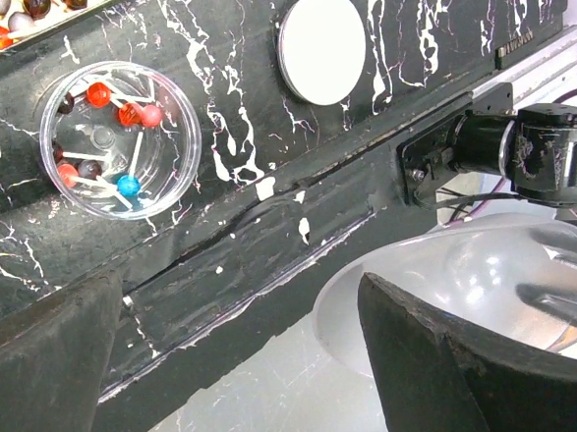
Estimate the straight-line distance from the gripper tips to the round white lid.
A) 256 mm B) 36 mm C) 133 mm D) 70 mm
A
